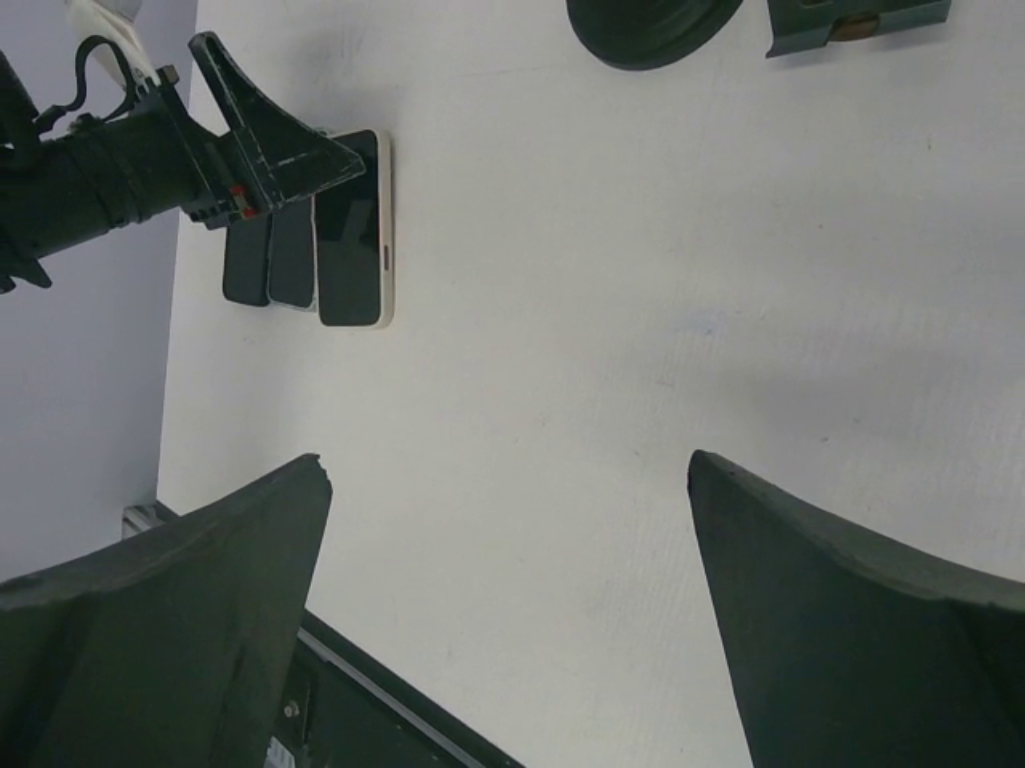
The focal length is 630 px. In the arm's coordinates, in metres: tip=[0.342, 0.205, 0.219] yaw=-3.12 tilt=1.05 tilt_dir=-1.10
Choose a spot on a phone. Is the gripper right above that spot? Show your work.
Phone: at (354, 208)
Going straight down, the gripper lands at: (760, 429)
Error right in the picture ≈ -0.298 m
Error up in the picture ≈ 0.162 m
Picture right, in the arm's axes = (cos(yaw), sin(yaw)) = (cos(-3.12), sin(-3.12)) = (-1.000, -0.022)
Picture up, in the arm's axes = (-sin(yaw), cos(yaw)) = (0.022, -1.000)
Move = error right × picture right + error up × picture up = -0.298 × (-1.000, -0.022) + 0.162 × (0.022, -1.000) = (0.302, -0.155) m
Target = tip + move = (0.342, 0.205) + (0.302, -0.155) = (0.644, 0.050) m
Length of the move = √(0.302² + (-0.155)²) = 0.339 m
Lined up (within 0.02 m)? 0.339 ≥ 0.02, so no
